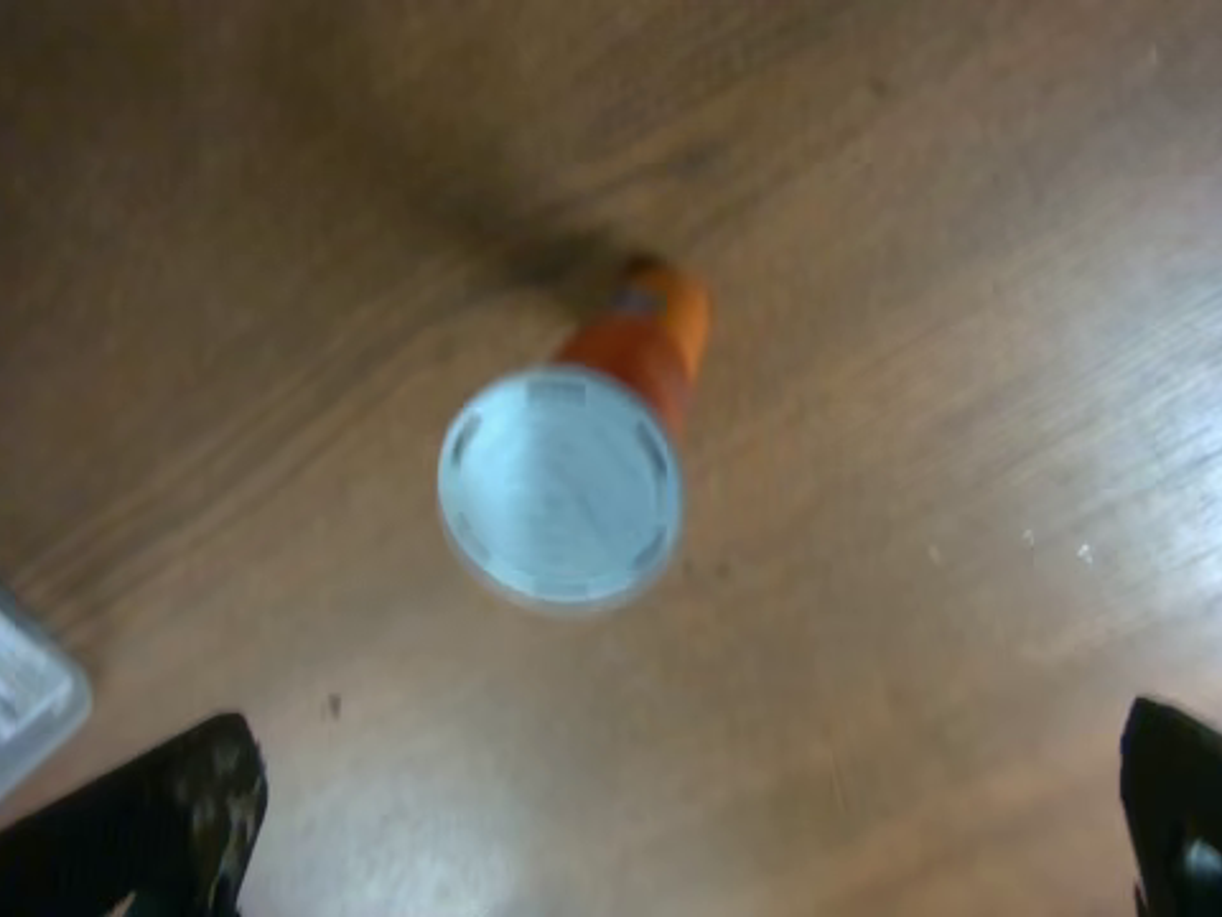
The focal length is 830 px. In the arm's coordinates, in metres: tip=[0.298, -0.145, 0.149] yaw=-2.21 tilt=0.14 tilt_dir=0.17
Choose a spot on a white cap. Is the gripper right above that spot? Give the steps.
White cap: pixel (561, 482)
Going straight down, the gripper lands at: (716, 397)
Gap right in the picture ≈ -0.016 m
Gap up in the picture ≈ 0.024 m (as if seen from straight overhead; perspective puts the point's pixel below the landing spot)
Picture right, in the arm's axes = (cos(yaw), sin(yaw)) = (cos(-2.21), sin(-2.21)) = (-0.597, -0.803)
Picture up, in the arm's axes = (-sin(yaw), cos(yaw)) = (0.803, -0.597)
Move = gap right × picture right + gap up × picture up = -0.016 × (-0.597, -0.803) + 0.024 × (0.803, -0.597) = (0.029, -0.001) m
Target = tip + move = (0.298, -0.145) + (0.029, -0.001) = (0.327, -0.146) m
Length of the move = √(0.029² + (-0.001)²) = 0.029 m
Lined up (within 0.02 m)? 0.029 ≥ 0.02, so no
